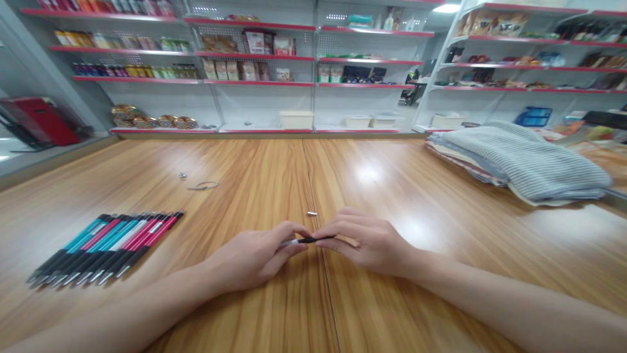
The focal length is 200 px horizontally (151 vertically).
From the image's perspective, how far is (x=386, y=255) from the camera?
0.658 feet

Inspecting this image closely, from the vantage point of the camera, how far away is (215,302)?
20.8cm

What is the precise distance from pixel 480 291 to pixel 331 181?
0.330 m

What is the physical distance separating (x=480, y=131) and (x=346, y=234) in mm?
597

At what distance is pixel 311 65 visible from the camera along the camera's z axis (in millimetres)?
2250

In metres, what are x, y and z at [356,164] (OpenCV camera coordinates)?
(0.118, -0.041, 0.541)

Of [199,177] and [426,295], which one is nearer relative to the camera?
[426,295]

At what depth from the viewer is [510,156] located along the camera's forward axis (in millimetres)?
428

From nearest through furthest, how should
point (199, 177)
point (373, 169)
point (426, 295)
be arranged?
point (426, 295) → point (199, 177) → point (373, 169)

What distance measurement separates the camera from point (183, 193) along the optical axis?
397mm

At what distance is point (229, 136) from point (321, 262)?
0.676 m

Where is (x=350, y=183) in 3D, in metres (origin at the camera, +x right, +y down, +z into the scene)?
(0.085, 0.021, 0.450)

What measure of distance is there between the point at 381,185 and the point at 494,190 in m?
0.254

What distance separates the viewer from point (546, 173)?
15.23 inches

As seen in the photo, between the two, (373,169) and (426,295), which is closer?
(426,295)

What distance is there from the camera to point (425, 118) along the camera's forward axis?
10.045 ft

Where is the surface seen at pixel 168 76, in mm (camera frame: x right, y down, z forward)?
(-1522, -1382, 2200)

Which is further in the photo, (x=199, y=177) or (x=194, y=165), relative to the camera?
(x=194, y=165)

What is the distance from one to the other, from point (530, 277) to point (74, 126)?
4.141m

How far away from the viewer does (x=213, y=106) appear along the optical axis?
2.628m

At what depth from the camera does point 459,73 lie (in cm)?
253.1

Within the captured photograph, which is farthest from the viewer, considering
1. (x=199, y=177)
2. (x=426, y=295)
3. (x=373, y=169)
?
(x=373, y=169)

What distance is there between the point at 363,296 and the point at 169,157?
2.043 feet
